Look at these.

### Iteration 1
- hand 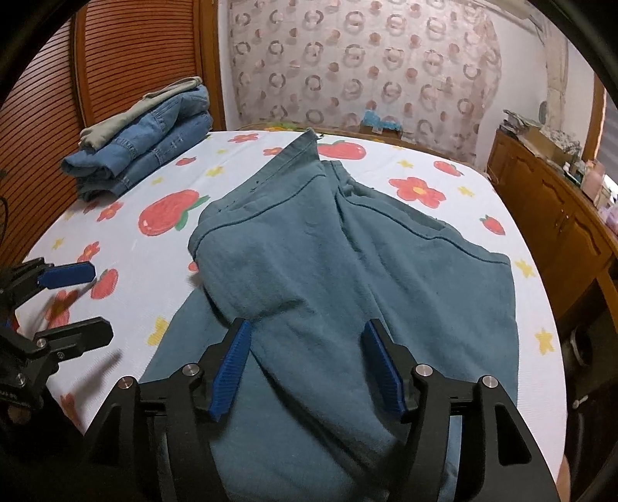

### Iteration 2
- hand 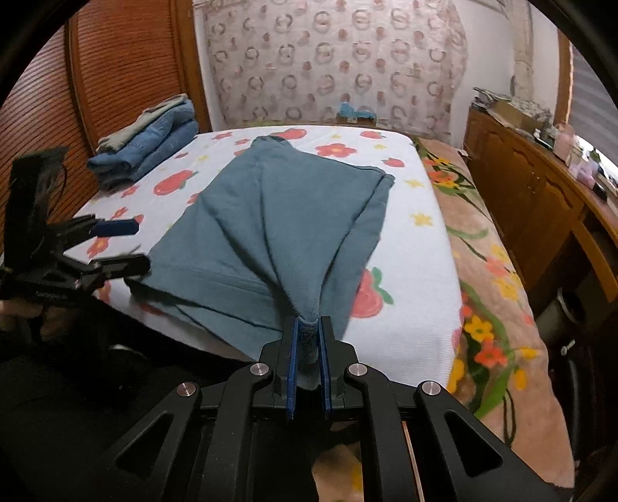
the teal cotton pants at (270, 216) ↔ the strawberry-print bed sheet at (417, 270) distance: 13.4cm
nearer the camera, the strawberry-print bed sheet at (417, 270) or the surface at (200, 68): the strawberry-print bed sheet at (417, 270)
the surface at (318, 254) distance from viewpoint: 17.3cm
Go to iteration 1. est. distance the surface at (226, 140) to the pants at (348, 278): 37.0cm
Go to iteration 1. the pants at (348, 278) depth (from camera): 13.4cm
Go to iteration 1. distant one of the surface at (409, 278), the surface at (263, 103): the surface at (263, 103)
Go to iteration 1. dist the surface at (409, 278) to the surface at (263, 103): 227.5cm
